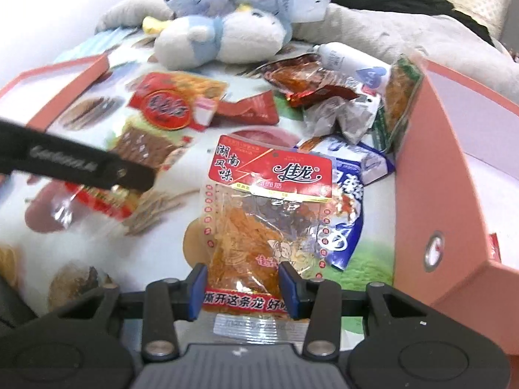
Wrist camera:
how wide the shredded-snack packet seen at (266, 196) is?
Options: 4.0 cm | 2.0 cm | 8.2 cm | 16.6 cm
-> 8.2 cm
What's the camera's distance to the white bottle?
Options: 76.7 cm | 39.6 cm
-> 39.6 cm
How far is the pink box seen at (458, 116) from me, looking through this camera?
Options: 9.3 cm | 5.4 cm | 16.2 cm | 28.2 cm
-> 28.2 cm
Compute the depth of the blue-and-white plush toy in camera coordinates.
Options: 22.8 cm | 38.0 cm
-> 38.0 cm
